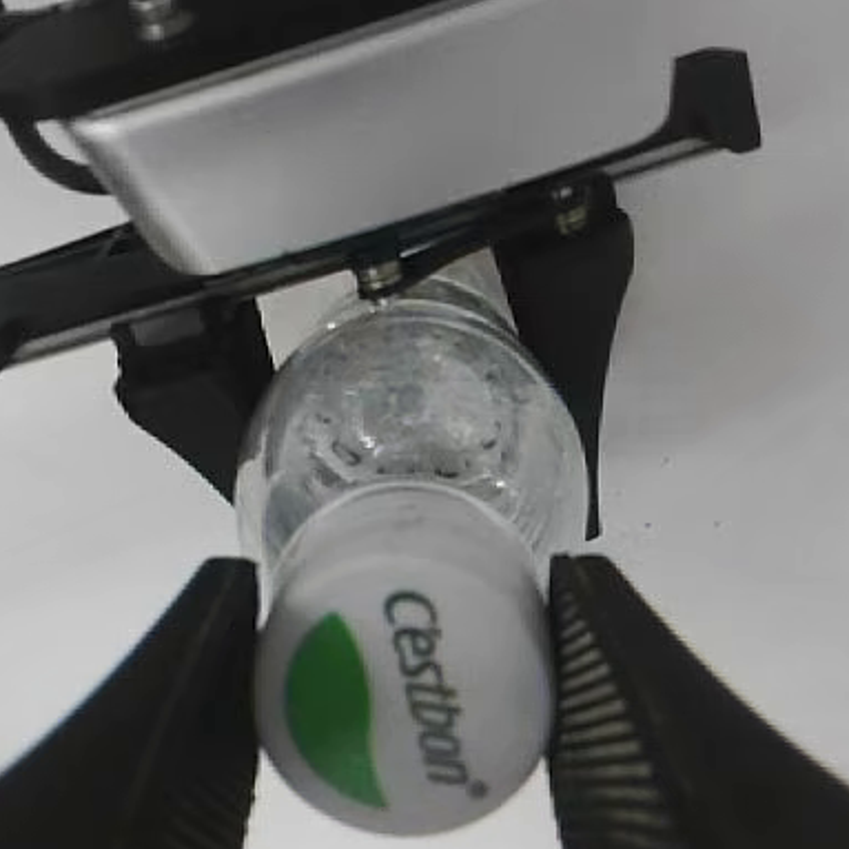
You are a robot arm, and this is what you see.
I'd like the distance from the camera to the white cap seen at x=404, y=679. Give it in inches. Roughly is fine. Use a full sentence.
In this image, the depth of the white cap seen at x=404, y=679 is roughly 4 inches.
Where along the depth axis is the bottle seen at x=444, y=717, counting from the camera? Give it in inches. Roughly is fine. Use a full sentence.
The z-distance from the camera to the bottle seen at x=444, y=717 is 4 inches.
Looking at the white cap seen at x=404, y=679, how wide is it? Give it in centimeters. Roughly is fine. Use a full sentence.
To fit around the white cap seen at x=404, y=679, the fingers should spread 3 centimeters.
